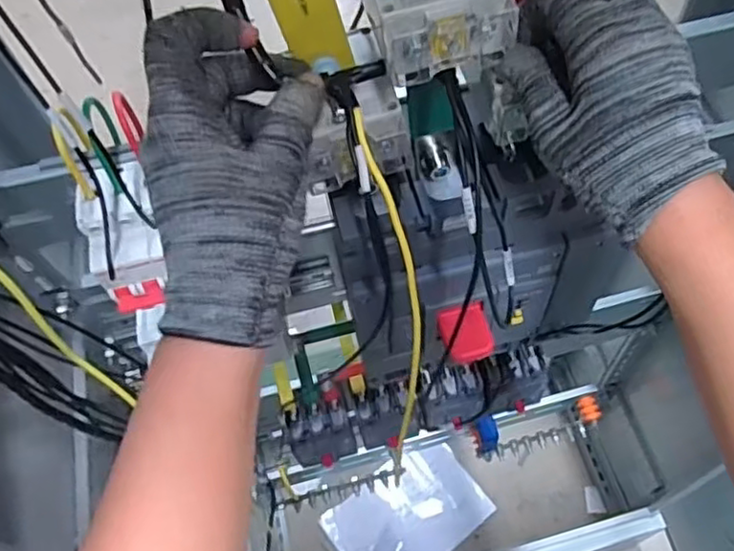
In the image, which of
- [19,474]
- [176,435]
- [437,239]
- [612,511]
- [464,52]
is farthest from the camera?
[612,511]

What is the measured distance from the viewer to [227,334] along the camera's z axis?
0.930 feet

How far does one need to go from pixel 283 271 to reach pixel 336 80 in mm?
103

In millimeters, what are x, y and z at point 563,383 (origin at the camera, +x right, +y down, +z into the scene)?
(429, 234, 1445)

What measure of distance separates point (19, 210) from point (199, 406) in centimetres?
27.3

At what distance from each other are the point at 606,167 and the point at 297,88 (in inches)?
5.86

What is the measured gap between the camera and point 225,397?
0.946ft

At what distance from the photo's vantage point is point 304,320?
2.467 feet

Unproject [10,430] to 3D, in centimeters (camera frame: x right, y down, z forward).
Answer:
(-24.9, 10.8, 49.0)

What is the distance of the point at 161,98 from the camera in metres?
0.283

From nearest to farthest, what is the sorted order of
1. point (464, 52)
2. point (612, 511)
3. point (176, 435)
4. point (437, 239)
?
point (176, 435) → point (464, 52) → point (437, 239) → point (612, 511)

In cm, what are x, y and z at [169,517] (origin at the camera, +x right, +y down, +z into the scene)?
(-7.8, 9.7, 27.7)

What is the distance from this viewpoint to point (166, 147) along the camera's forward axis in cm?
28.3

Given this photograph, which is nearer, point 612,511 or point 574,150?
point 574,150

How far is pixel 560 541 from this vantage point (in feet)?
3.673

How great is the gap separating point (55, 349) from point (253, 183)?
0.228 m

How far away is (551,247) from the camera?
0.452 m

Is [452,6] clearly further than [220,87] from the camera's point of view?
No

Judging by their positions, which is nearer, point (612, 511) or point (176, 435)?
point (176, 435)

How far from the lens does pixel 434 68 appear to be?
12.25 inches

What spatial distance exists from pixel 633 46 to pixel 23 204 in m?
0.404

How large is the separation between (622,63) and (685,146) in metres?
0.048

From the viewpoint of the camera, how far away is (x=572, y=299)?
0.559 meters
